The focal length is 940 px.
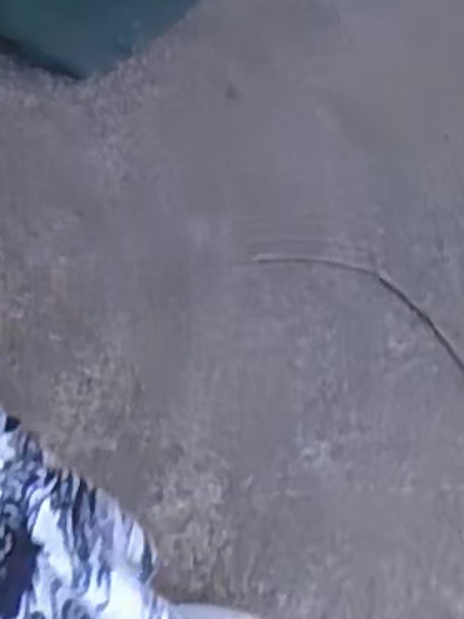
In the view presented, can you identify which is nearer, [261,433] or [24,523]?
[24,523]

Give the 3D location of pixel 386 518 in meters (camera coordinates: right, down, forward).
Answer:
(0.120, 0.160, 0.771)

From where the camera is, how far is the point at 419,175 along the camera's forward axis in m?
0.893

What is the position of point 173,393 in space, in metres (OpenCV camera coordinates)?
(-0.050, 0.069, 0.812)

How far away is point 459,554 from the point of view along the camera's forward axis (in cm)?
75.6

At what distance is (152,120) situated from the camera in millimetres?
917

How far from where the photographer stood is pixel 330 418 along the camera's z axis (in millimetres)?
802

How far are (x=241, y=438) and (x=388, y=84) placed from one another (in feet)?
1.293

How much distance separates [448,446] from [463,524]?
2.40 inches

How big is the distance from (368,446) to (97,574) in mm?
415

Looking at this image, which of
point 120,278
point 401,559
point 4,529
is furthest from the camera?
point 120,278

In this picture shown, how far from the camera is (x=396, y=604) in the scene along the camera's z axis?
0.743m

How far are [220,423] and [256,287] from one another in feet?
0.410

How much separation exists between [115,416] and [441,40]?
50.9 cm

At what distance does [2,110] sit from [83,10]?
13.9cm

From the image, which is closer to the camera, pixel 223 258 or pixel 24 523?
pixel 24 523

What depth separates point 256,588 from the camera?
748 millimetres

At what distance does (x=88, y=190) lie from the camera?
0.884 meters

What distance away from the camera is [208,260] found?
850 mm

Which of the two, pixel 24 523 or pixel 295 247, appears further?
pixel 295 247

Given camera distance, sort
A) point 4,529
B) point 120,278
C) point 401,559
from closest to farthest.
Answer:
1. point 4,529
2. point 401,559
3. point 120,278

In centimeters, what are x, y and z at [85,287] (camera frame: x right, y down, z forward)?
(-13.2, -2.1, 84.2)

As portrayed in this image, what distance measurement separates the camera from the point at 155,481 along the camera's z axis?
77.9cm
